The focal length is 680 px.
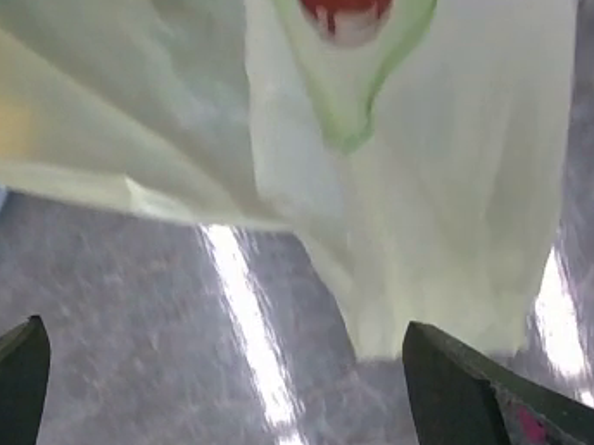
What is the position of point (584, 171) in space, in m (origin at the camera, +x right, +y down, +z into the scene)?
(0.142, -0.025, 0.349)

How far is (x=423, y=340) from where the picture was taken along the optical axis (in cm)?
13.4

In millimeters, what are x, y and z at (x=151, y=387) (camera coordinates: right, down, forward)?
(-93, 105, 420)

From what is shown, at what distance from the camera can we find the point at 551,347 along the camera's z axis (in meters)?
0.36

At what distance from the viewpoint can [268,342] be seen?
1.307 ft

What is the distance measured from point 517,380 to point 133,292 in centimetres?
33.4

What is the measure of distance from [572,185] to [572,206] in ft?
0.03

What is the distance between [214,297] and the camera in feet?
1.32

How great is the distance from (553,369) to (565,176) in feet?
0.34

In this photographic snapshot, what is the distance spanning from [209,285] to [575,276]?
0.653 ft

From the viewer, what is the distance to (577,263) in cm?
35.6

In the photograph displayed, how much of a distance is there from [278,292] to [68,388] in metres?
0.16

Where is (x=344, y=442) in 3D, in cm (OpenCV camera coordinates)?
(2.7, 13.0, 39.8)

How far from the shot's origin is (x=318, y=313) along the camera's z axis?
38.9cm

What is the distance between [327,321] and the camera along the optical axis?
38.9 cm

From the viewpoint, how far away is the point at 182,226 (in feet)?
1.31

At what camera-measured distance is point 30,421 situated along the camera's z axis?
0.426 feet

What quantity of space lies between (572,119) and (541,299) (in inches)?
3.63
